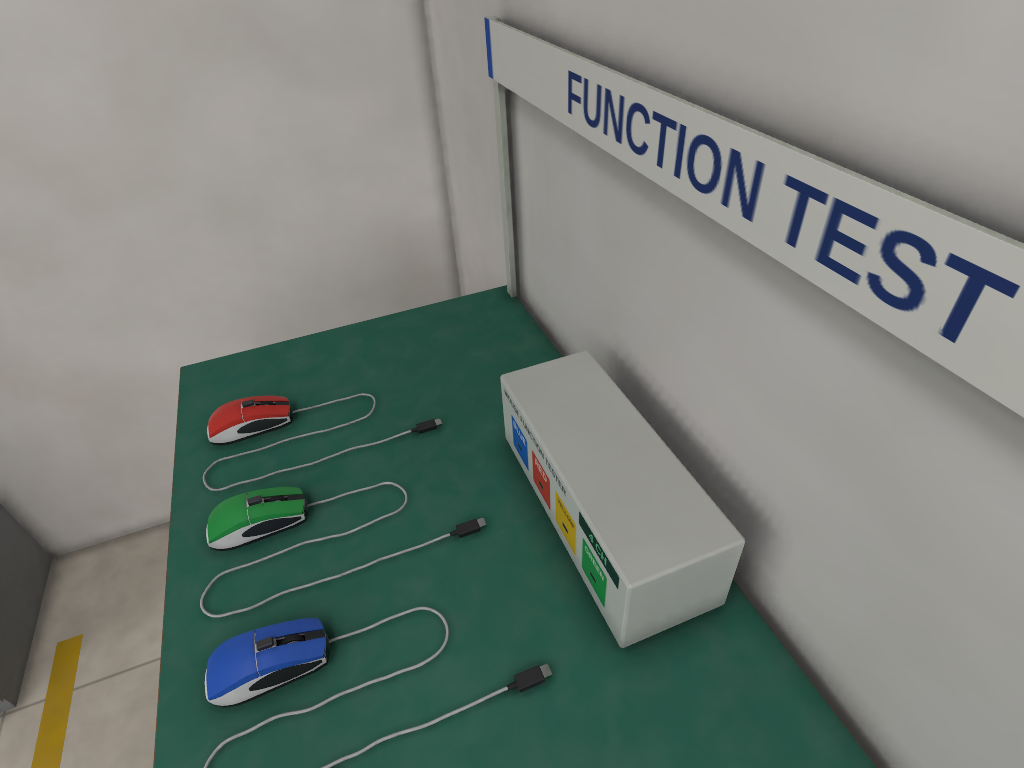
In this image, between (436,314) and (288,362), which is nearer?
(288,362)

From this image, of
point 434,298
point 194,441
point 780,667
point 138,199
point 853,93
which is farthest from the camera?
point 434,298

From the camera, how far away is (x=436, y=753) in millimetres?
560

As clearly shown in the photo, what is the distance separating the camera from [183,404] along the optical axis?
970 millimetres

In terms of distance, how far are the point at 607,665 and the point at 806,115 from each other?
1.734ft

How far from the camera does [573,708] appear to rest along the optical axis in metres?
0.584

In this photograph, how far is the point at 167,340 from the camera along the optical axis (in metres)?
1.470

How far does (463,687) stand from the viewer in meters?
0.605

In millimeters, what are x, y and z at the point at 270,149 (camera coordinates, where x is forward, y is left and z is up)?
(1303, 528, 512)

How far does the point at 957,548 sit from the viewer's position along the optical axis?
0.407 meters

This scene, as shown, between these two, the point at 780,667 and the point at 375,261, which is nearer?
the point at 780,667

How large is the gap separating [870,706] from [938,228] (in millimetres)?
438

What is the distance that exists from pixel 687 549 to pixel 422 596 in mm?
306

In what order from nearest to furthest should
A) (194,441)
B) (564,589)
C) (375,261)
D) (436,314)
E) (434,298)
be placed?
(564,589) < (194,441) < (436,314) < (375,261) < (434,298)

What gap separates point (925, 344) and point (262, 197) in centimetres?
134.9

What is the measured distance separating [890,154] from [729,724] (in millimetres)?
505

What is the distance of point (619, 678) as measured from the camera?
0.603 m

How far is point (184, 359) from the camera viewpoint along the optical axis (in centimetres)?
151.5

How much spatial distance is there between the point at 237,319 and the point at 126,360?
27.7cm

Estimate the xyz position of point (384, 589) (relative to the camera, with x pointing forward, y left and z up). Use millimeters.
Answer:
(694, 148, -239)

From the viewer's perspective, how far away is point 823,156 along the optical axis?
16.55 inches

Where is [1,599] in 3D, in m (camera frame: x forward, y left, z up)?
(1.459, 1.249, -0.527)

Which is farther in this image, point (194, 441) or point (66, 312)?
point (66, 312)
